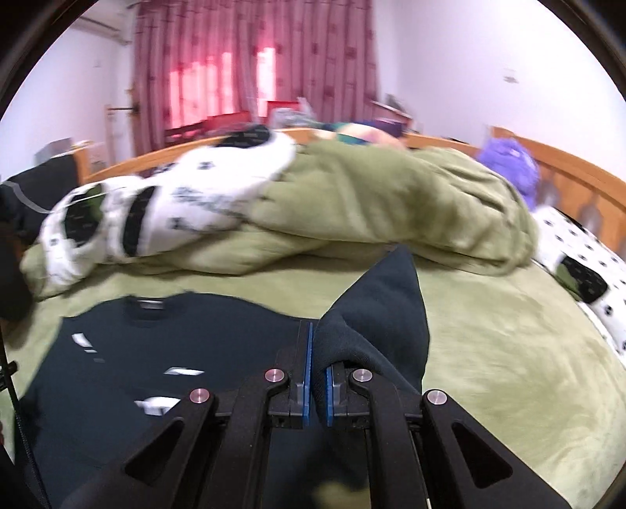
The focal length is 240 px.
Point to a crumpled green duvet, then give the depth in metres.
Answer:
(372, 212), 0.406 metres

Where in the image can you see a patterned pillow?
(579, 259)

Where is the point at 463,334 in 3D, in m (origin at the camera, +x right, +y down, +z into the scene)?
(0.233, 0.109, 0.326)

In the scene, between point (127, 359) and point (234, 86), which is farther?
point (234, 86)

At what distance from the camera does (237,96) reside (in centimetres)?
158.8

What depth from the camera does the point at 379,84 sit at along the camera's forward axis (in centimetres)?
178.0

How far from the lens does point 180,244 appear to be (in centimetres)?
43.1

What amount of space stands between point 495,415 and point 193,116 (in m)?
2.45

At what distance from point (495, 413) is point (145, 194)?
0.74m

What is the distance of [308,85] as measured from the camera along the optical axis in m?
1.68

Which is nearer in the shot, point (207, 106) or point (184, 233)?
point (184, 233)

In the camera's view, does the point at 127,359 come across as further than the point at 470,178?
No

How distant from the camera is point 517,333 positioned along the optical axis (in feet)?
1.01

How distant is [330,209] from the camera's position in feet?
1.35

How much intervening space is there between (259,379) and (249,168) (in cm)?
44.3

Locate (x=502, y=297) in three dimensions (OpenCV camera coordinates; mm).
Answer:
(384, 63, 391)

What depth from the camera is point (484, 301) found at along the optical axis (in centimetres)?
38.8

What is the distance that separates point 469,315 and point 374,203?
26.2 cm

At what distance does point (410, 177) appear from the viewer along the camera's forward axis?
36.5cm
